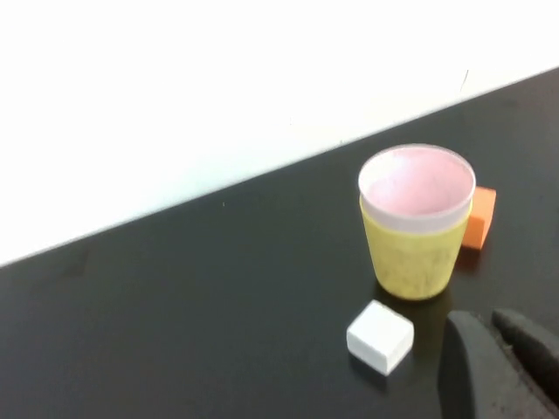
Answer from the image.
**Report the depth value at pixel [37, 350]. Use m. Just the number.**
0.457

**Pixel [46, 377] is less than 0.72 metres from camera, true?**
Yes.

